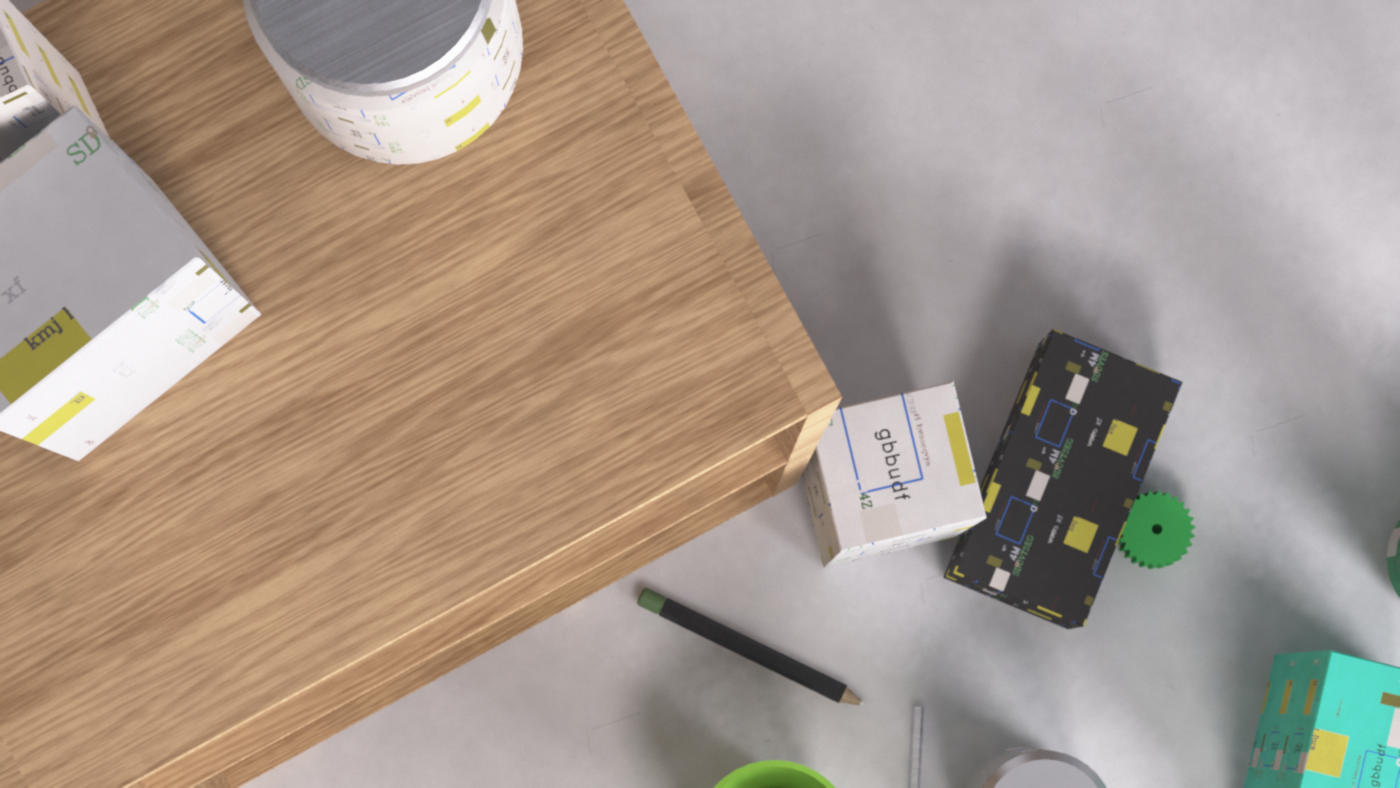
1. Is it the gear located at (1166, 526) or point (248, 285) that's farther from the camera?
the gear located at (1166, 526)
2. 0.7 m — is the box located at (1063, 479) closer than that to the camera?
nope
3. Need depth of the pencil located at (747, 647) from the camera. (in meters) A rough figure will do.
1.8 m
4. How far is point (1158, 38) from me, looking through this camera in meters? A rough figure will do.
1.9 m
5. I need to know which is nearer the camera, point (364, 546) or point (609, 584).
point (364, 546)
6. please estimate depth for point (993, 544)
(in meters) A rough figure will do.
1.8 m
